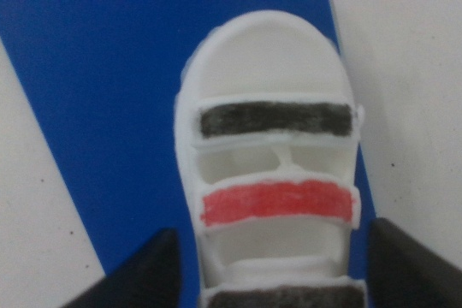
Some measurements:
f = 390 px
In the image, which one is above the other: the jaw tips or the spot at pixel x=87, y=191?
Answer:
The spot at pixel x=87, y=191.
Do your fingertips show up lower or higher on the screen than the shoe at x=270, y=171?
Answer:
Lower.
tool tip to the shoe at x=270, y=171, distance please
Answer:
Roughly 0.028 metres.
